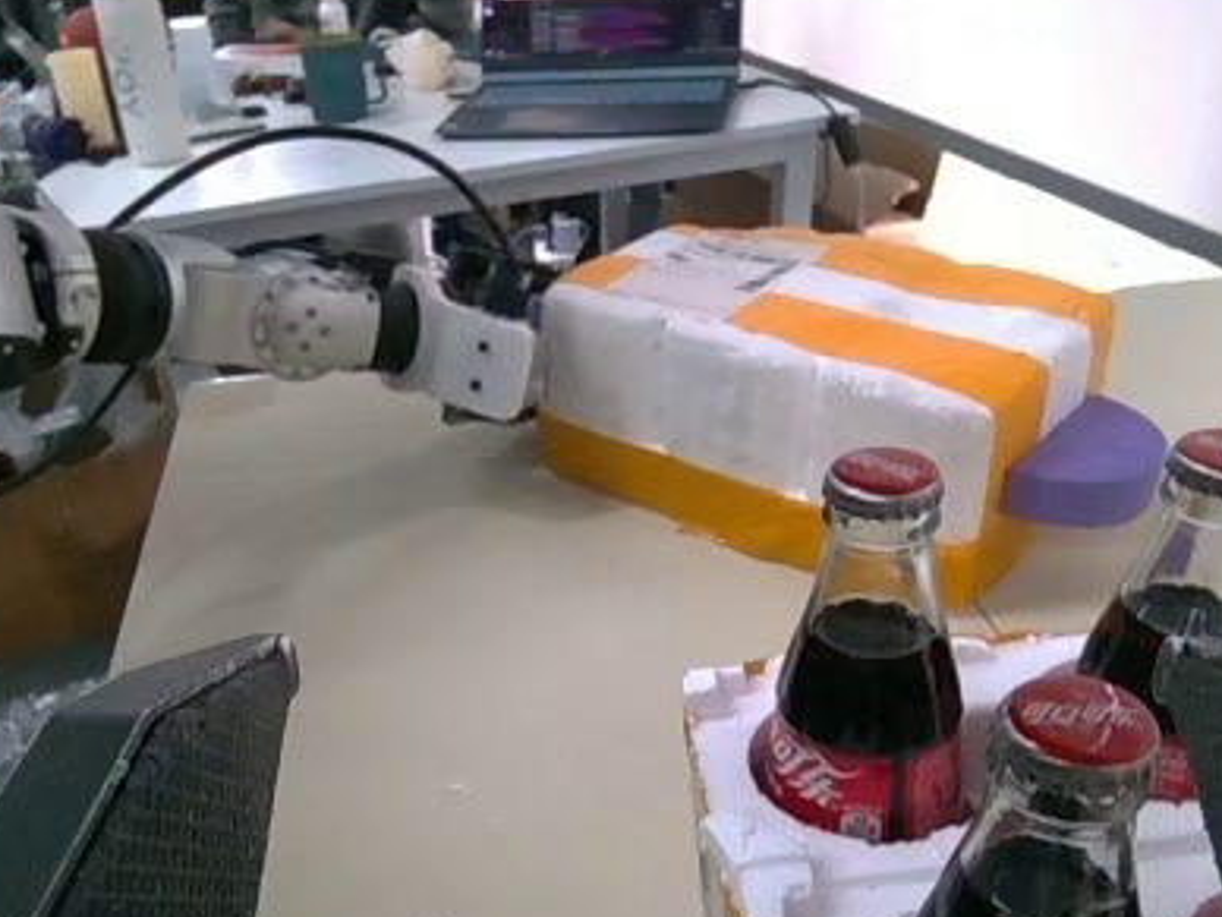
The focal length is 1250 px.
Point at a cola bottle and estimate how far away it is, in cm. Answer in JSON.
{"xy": [855, 757], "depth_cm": 31.7}
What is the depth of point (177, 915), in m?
0.07
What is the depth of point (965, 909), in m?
0.23
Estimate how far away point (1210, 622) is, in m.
0.31
